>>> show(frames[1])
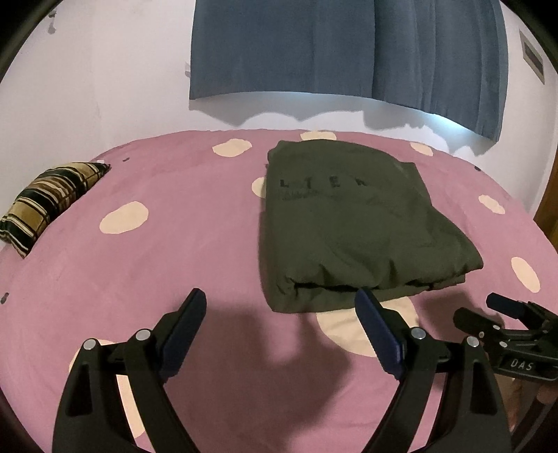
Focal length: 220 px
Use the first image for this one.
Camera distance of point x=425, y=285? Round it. 0.19 m
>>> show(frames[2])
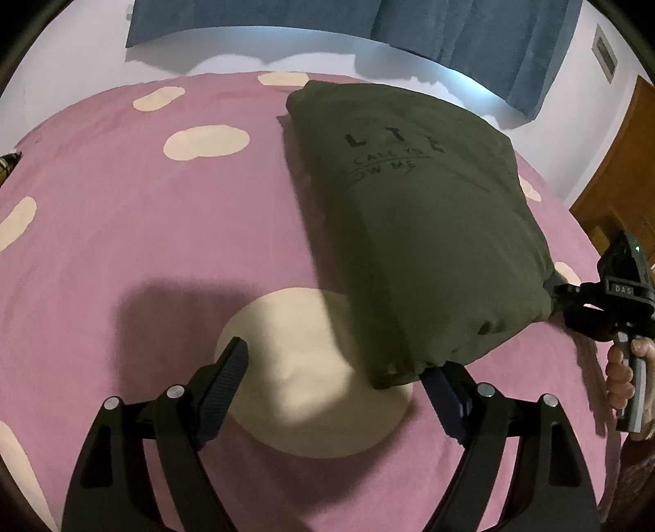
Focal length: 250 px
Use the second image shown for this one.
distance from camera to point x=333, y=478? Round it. 0.09 m
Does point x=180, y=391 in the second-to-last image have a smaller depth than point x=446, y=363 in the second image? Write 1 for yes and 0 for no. 0
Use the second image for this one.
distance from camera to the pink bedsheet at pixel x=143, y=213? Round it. 0.15 m
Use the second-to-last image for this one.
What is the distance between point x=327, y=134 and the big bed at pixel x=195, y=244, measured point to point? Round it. 0.52 m
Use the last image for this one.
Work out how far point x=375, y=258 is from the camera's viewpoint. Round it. 0.11 m
